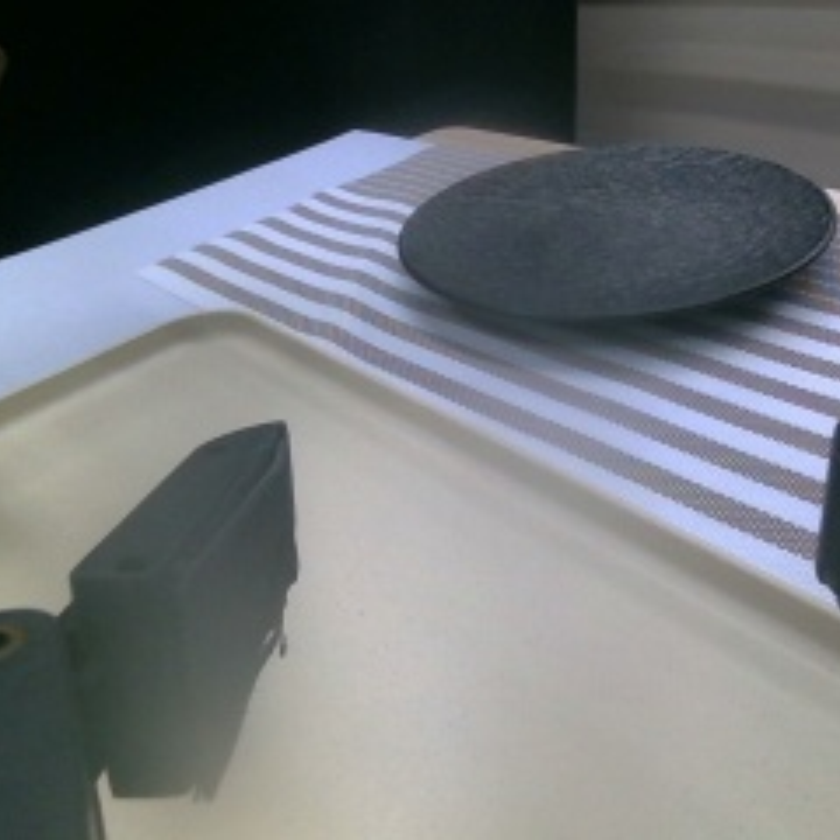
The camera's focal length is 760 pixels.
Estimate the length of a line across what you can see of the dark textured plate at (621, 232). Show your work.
Physical span: about 20.0 cm
Edges: (400, 252), (836, 212)
Span in pixels = sqrt((836 - 400)^2 + (252 - 212)^2) = 438 px
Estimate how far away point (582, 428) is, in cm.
27.3
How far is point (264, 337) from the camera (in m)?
0.342
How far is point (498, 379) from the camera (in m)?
0.304
